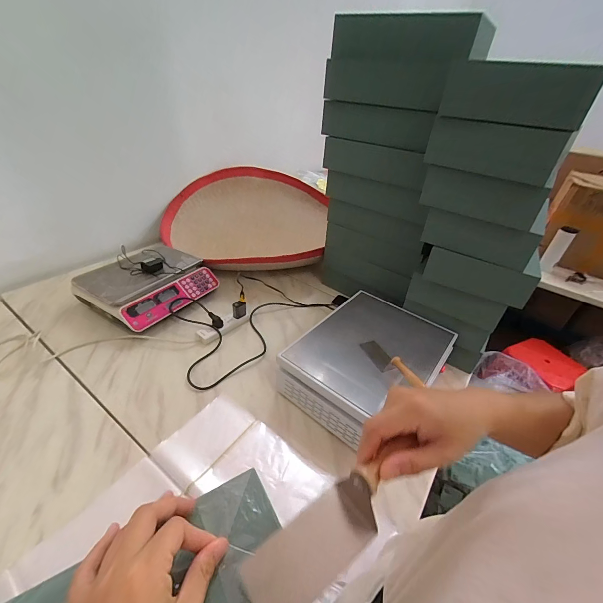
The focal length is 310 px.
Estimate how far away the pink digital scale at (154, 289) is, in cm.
103.1
